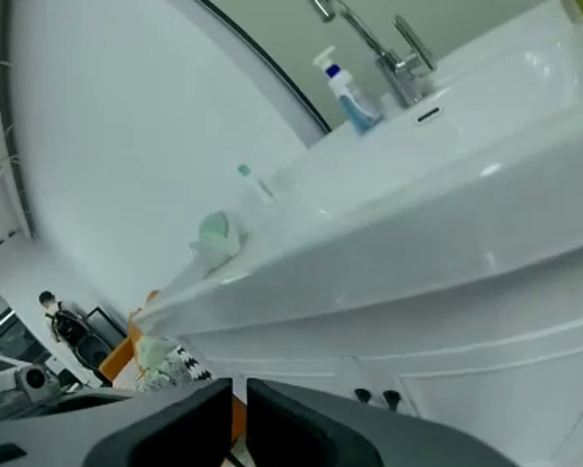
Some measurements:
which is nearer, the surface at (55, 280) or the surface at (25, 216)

surface at (25, 216)

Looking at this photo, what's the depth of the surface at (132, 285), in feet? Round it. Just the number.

5

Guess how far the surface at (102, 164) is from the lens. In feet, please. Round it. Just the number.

3

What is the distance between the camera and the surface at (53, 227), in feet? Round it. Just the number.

5

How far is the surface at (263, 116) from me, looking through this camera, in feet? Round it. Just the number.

2

